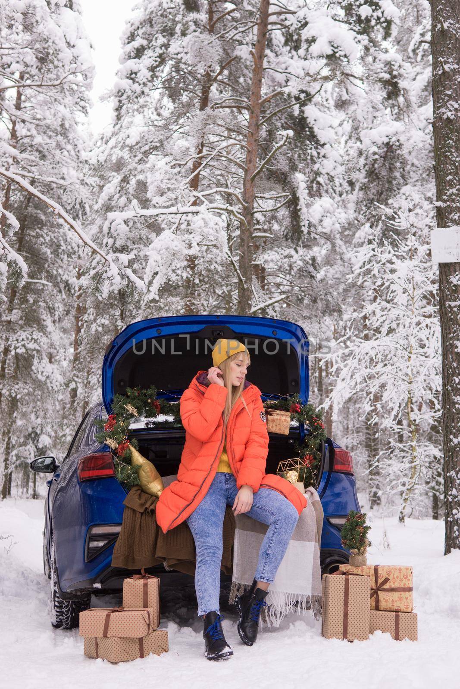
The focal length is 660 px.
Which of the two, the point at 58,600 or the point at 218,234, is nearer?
the point at 58,600

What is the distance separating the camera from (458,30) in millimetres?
6586

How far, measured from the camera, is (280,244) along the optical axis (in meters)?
17.4

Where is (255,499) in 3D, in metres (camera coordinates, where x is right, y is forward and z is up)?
(0.15, 3.91, -0.92)

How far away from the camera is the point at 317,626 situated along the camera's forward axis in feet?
13.4

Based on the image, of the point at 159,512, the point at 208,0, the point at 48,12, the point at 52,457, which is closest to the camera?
the point at 159,512

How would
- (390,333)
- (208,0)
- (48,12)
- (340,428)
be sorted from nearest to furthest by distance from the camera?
(48,12) < (208,0) < (390,333) < (340,428)

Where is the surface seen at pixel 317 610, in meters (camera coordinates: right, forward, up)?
(0.54, 4.09, -1.65)

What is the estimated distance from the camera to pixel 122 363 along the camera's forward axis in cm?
466

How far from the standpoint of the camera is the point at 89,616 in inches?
133

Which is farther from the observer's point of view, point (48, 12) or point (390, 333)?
point (390, 333)

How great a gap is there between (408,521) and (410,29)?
14003 mm

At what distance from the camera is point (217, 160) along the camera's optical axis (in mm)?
14234

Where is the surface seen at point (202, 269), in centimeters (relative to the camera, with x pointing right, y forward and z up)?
(-56, 1344, 152)

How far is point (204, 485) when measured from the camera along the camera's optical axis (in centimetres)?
385

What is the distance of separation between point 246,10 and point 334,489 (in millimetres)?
11525

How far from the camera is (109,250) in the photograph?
586 inches

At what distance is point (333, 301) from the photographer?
1714 centimetres

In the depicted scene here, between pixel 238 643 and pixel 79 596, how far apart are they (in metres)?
0.98

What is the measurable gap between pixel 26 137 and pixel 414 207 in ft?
31.8

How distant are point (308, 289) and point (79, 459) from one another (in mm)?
13231

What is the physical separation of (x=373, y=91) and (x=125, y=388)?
8.73 meters
